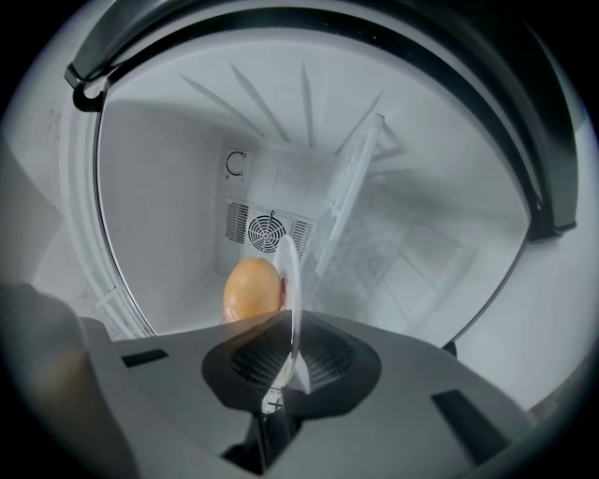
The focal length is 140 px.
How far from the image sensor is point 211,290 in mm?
313

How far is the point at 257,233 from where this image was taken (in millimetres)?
288

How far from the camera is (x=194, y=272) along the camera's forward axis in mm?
270

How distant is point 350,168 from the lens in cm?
9.8

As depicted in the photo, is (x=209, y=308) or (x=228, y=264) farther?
(x=228, y=264)

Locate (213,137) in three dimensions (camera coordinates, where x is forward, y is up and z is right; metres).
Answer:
(0.189, 0.177, -0.139)

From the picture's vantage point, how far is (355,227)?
0.263m

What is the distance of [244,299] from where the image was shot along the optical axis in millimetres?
129

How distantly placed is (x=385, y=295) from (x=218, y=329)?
0.275m

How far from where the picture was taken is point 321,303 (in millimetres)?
347

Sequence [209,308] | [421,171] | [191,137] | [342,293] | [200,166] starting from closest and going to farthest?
1. [421,171]
2. [191,137]
3. [200,166]
4. [209,308]
5. [342,293]

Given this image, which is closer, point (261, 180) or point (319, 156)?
point (319, 156)

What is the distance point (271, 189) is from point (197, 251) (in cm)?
20.2

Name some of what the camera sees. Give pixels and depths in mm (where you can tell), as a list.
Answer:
- food (251,289): 132 mm
- plate (291,276)

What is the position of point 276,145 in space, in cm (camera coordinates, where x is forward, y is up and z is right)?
(21.4, 16.3, -3.3)

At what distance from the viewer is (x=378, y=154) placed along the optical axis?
0.123m

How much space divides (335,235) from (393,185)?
211 mm
